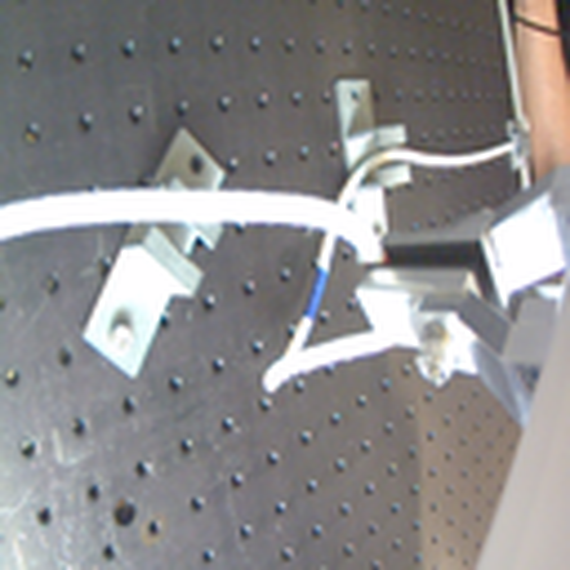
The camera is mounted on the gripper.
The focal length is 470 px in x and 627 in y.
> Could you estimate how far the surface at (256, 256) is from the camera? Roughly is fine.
Estimated at 25 cm.
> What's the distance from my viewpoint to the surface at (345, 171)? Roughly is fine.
Looks like 29 cm.
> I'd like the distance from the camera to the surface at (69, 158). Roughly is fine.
Looks like 19 cm.
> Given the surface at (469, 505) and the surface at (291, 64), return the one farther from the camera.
The surface at (469, 505) is the more distant one.
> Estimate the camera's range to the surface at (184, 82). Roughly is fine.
22 cm or so.
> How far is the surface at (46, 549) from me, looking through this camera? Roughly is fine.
That's 18 cm.
